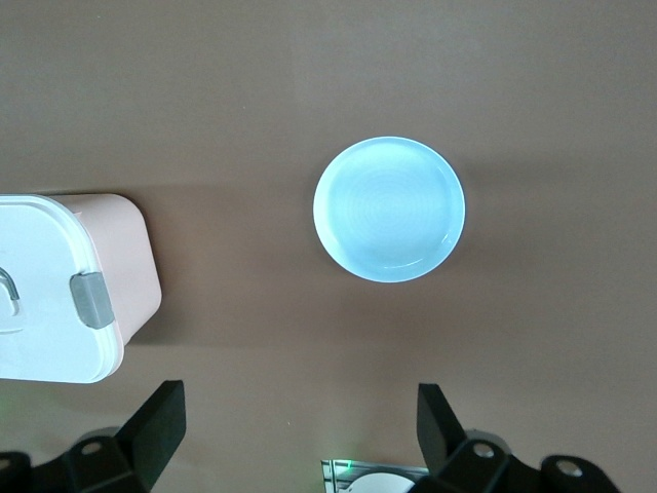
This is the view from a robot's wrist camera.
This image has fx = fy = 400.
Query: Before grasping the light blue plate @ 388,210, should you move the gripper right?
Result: yes
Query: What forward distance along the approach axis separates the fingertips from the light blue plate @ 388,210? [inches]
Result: ~13.5in
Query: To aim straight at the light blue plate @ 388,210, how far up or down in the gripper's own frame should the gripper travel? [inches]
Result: up: 2.7in
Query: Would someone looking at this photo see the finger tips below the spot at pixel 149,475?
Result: no
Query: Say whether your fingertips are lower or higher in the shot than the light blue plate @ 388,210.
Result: lower
